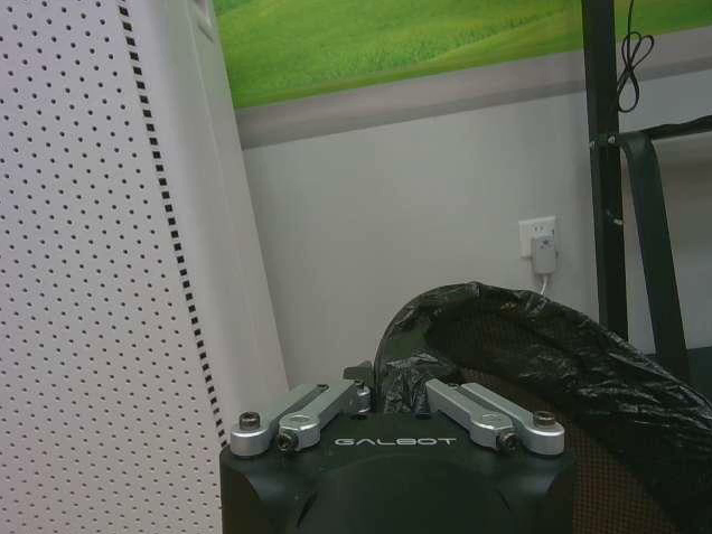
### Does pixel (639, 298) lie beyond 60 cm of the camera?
Yes

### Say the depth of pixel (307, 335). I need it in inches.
41.3 in

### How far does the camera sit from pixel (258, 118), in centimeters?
95.9 cm

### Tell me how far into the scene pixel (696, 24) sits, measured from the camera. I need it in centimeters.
90.9 cm

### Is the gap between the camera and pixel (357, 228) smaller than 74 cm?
No

